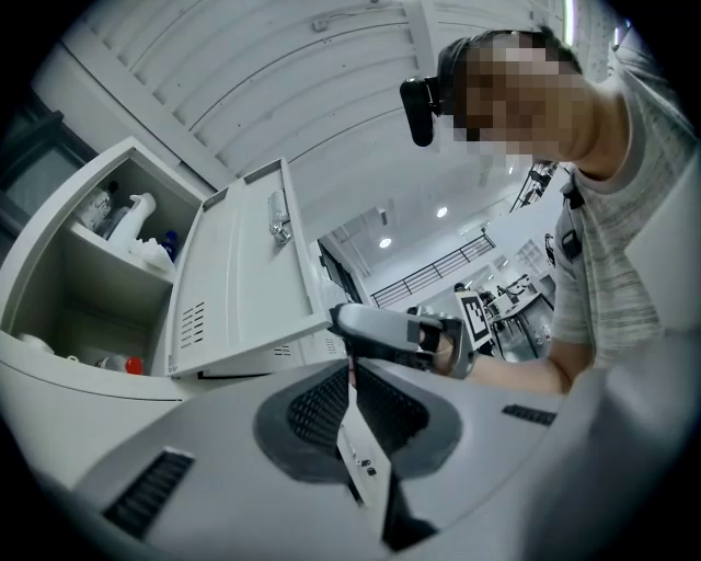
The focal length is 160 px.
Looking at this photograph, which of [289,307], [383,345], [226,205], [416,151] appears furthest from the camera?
[416,151]

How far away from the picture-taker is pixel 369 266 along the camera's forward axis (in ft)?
21.859

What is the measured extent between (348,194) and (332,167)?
12.43 inches

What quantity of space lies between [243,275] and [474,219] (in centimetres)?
792.1

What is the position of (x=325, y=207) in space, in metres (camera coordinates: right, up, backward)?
(-0.255, 0.725, -1.564)

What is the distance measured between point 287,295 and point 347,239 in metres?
4.945

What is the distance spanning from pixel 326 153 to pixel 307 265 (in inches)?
57.63

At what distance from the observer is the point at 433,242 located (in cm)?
620.8

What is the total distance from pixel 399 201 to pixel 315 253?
313.3cm

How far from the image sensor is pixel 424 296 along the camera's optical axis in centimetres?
592.6

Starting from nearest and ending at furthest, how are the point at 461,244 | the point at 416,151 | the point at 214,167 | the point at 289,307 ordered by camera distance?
the point at 289,307 < the point at 214,167 < the point at 416,151 < the point at 461,244

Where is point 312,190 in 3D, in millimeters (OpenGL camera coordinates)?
(-368, 858, -1440)

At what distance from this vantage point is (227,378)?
0.719 ft

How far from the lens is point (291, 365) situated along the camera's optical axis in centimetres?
38.3

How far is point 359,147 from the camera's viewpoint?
1.210 metres

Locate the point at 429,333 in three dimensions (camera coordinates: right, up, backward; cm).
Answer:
(8.4, -5.7, -16.2)

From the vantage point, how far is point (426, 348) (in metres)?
0.154

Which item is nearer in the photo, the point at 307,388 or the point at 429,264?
the point at 307,388

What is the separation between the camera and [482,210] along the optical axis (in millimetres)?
5508

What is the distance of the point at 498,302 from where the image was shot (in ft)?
6.890

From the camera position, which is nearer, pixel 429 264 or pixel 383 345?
pixel 383 345

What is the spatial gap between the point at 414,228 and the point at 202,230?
6024 millimetres

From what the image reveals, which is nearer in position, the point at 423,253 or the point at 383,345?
the point at 383,345
